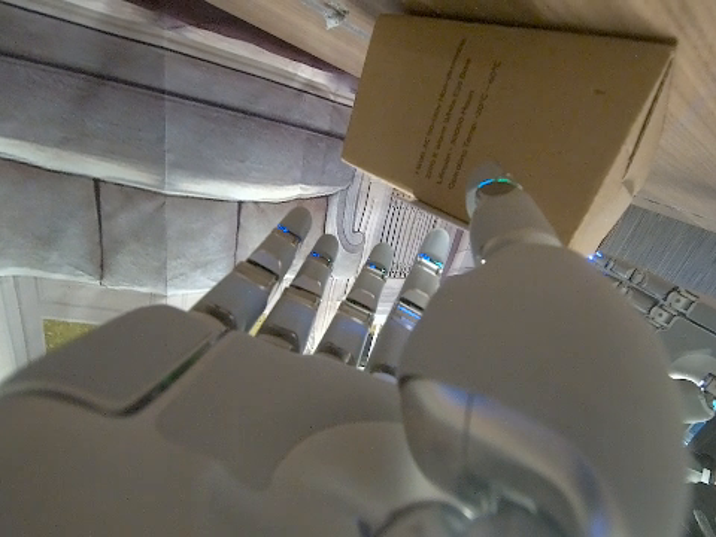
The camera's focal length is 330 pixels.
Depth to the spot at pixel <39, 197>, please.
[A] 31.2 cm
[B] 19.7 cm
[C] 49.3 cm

C

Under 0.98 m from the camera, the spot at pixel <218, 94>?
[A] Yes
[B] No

A

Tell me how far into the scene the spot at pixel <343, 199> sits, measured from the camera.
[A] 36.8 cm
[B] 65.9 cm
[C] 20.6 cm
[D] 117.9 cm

B

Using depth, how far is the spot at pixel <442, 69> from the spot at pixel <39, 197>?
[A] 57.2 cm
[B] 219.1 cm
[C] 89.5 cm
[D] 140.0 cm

A

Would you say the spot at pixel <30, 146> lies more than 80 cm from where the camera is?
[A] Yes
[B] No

B

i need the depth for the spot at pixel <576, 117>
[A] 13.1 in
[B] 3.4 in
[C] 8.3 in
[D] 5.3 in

D

